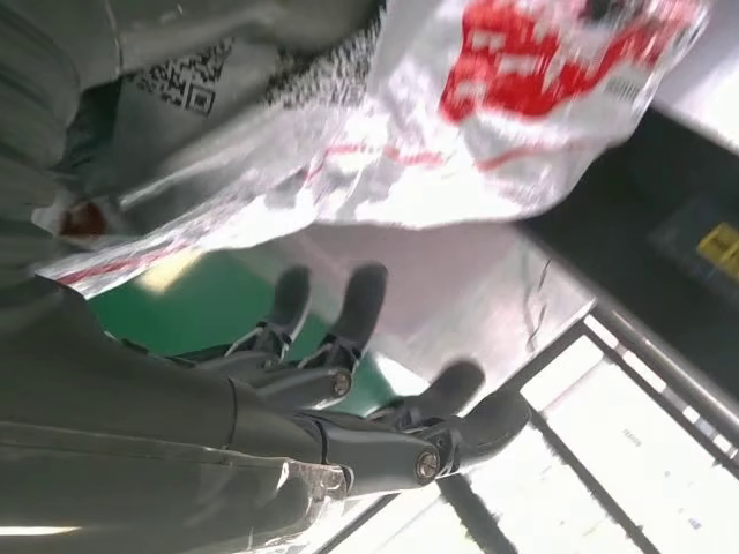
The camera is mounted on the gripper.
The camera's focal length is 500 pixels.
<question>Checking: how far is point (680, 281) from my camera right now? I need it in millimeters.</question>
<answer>318 millimeters.</answer>
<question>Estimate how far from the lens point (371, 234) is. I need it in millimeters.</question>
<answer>327 millimeters.</answer>
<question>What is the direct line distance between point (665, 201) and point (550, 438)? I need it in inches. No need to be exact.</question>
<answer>83 inches.</answer>
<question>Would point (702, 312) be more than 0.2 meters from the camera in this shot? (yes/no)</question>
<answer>Yes.</answer>
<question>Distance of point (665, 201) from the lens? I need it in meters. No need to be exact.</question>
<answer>0.34 meters.</answer>
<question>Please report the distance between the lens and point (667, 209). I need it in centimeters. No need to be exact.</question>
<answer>34 centimeters.</answer>
